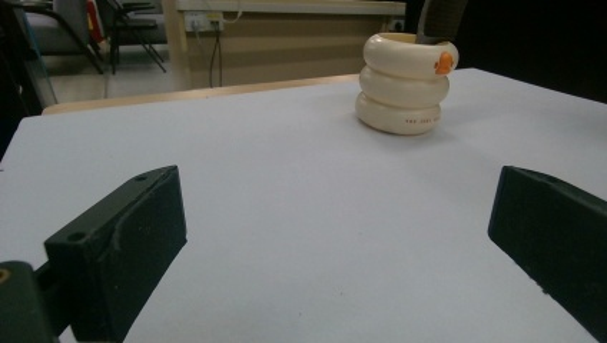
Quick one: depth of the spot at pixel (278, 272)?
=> 18.5 cm
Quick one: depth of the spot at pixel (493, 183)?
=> 28.3 cm
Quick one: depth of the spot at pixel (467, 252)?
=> 20.6 cm
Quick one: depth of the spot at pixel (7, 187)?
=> 23.6 cm
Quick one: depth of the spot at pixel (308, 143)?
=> 32.8 cm
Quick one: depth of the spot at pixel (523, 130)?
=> 39.8 cm
